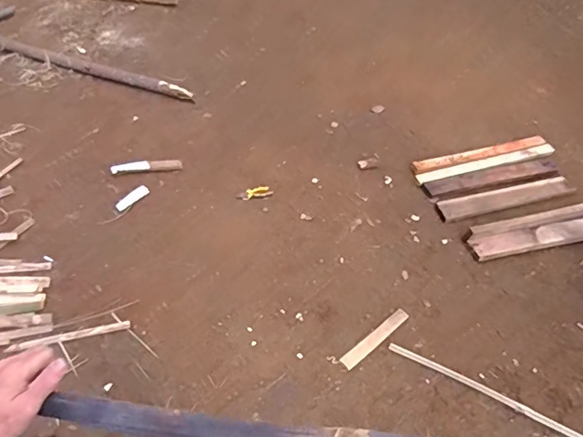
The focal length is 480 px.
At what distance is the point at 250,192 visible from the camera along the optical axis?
6.663 ft

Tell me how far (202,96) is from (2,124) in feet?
3.00

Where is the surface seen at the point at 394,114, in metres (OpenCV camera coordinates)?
(0.516, -0.522, 2.441)

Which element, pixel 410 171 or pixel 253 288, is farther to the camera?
pixel 410 171

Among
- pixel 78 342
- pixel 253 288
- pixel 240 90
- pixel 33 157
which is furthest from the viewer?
pixel 240 90

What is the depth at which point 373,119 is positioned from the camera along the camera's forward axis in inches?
94.61

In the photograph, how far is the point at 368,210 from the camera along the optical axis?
2068mm

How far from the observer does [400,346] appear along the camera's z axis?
1670 millimetres

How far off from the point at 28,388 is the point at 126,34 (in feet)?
8.16

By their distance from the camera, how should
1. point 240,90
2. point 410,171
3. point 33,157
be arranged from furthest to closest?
1. point 240,90
2. point 410,171
3. point 33,157

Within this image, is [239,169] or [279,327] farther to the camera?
[239,169]

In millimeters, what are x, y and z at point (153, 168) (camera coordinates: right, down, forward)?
(-588, -211, 2019)

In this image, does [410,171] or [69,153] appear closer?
[69,153]

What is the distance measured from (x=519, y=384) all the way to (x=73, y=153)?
6.386ft

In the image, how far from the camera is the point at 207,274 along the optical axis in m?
1.75

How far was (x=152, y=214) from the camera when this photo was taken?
1883mm

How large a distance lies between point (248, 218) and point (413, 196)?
2.442 ft

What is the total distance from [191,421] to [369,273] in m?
1.47

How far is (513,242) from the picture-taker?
6.645ft

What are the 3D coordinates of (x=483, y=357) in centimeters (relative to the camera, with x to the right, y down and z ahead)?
(66.4, 48.0, 168.8)

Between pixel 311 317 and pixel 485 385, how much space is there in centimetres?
60.6

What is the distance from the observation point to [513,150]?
2354mm

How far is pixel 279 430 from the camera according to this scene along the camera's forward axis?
410 mm
